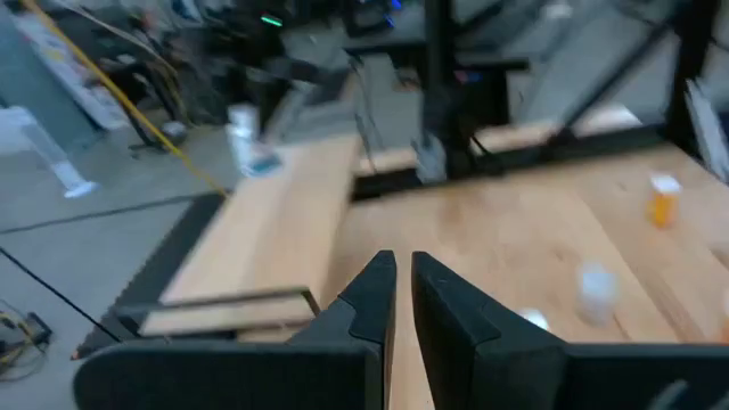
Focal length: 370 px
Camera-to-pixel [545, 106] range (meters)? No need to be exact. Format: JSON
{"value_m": 2.7}

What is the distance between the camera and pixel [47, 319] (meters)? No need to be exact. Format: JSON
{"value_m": 2.1}

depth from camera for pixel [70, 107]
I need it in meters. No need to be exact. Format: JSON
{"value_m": 4.3}

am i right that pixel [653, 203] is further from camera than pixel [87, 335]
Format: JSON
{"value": false}

